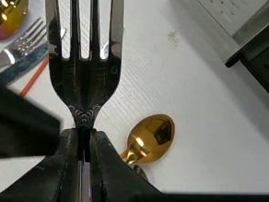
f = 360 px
From the camera, how far is the surface at (14, 105)? Give it in centimeters.

7.2 cm

The silver fork at (85, 81) is how far from the camera? Give it in centimeters.

12.9 cm

Range to the surface at (166, 167)? Give it in centimeters.

40.8 cm

For this image, is the camera closer to the surface at (88, 100) or not, when compared with the surface at (187, 112)? True or false?

true

Give the depth of the surface at (175, 145) relative to the camera. Give it in centimeters.

41.5 cm

At what distance from the camera does the surface at (26, 193) appear? Give it in centimeters.

8.0 cm

Estimate depth: the surface at (2, 67). Give it in centimeters.

40.7 cm

